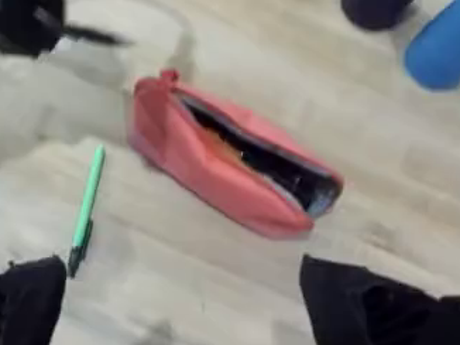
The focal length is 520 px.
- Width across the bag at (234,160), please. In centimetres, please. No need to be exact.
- approx. 9 cm
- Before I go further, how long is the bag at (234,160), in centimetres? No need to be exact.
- approx. 22 cm
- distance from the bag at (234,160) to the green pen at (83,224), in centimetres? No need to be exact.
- approx. 17 cm
